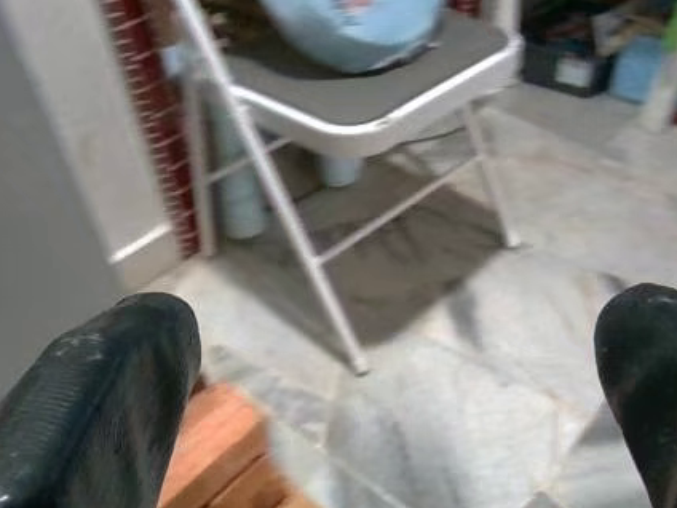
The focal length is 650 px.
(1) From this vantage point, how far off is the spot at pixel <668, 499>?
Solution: Roughly 7.9 centimeters.
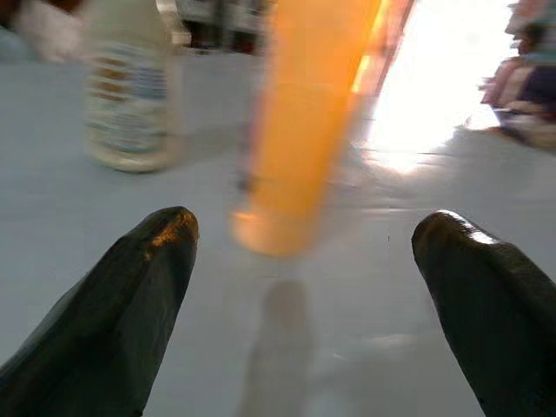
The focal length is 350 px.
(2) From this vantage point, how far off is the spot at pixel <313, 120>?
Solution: Roughly 16.4 centimeters.
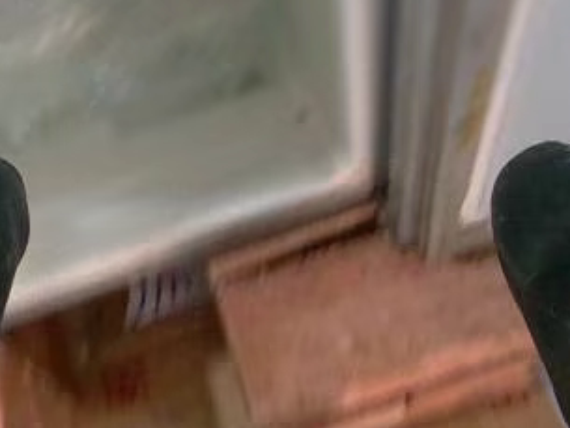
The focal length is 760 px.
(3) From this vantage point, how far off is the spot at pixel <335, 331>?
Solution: Roughly 48.2 centimeters.
